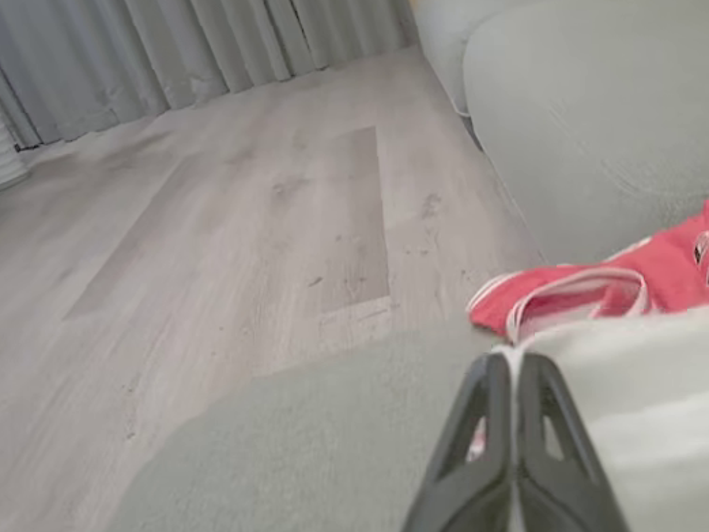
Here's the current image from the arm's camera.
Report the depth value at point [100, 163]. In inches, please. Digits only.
118.0
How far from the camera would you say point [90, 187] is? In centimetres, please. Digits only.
264.6
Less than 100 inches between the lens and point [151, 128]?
no
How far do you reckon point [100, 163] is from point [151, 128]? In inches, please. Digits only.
17.1
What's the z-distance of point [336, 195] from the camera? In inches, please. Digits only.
71.1
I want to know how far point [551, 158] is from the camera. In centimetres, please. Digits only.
76.8
